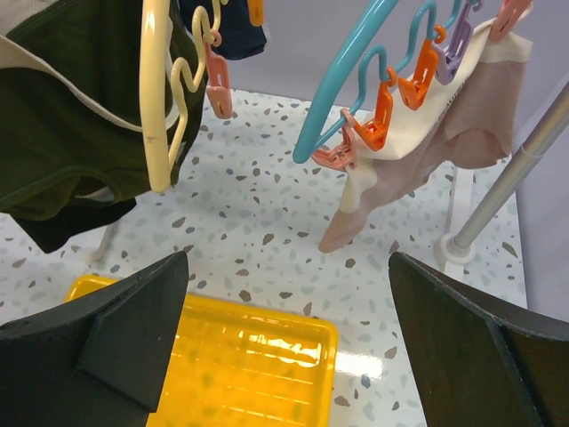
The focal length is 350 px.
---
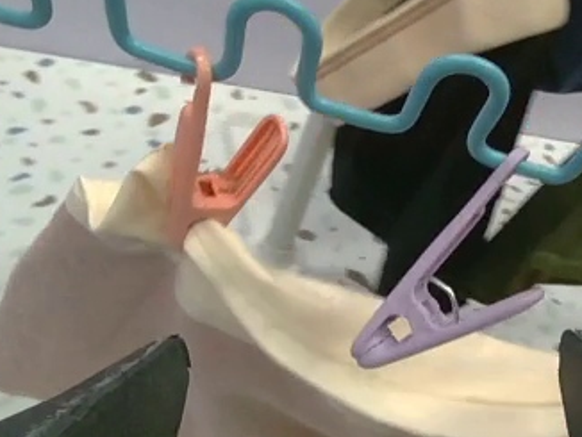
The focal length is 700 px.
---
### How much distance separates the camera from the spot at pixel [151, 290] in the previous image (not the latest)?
0.110 m

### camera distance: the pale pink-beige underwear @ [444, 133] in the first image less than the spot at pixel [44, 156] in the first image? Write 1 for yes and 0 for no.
0

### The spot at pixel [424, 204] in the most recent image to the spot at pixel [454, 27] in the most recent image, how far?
0.106 m

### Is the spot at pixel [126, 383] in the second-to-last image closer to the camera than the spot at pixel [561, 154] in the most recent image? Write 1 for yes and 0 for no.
1

